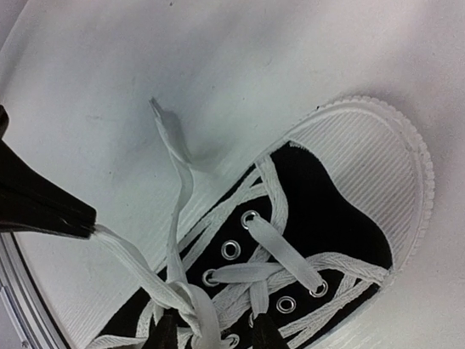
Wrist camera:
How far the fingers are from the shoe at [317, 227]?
2.2 inches.

